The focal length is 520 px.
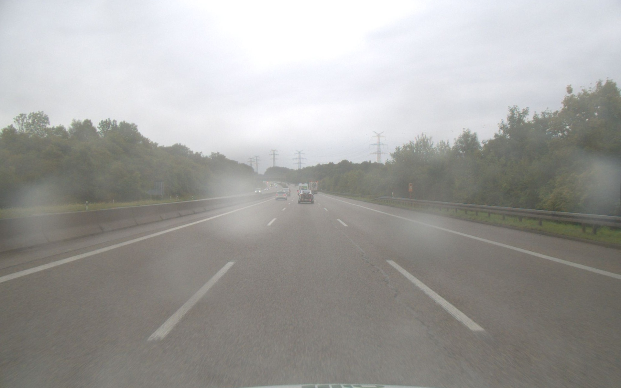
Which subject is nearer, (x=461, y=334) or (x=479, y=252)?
(x=461, y=334)

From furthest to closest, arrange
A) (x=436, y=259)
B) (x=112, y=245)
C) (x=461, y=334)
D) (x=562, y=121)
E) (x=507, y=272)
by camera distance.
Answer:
1. (x=562, y=121)
2. (x=112, y=245)
3. (x=436, y=259)
4. (x=507, y=272)
5. (x=461, y=334)

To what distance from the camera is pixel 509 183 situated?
34736 millimetres

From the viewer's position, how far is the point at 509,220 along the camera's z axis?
2538cm

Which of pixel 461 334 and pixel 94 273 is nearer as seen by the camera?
pixel 461 334

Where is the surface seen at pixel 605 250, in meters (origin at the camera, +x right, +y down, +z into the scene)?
(7.87, 1.53, 14.15)

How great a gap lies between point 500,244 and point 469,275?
253 inches

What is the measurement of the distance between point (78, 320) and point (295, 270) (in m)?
4.76

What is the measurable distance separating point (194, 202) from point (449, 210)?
1731 centimetres

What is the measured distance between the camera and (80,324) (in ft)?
19.7

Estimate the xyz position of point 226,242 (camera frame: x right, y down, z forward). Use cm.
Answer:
(-273, 153, 1607)

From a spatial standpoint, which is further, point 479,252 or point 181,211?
point 181,211

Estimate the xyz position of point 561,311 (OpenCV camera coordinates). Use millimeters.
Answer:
(3242, 1512, 6873)

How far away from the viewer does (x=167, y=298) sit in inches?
296

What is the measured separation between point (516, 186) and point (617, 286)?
25.0 meters

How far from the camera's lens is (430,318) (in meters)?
6.46

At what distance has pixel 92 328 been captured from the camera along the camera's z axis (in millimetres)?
5860

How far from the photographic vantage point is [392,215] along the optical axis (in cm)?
3443

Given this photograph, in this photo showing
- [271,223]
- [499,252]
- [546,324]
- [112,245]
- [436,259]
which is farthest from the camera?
[271,223]

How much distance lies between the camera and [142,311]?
6.74m

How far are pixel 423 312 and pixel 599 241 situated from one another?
1165cm

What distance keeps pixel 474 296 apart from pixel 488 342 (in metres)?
2.43

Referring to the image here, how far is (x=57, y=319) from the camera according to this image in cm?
623
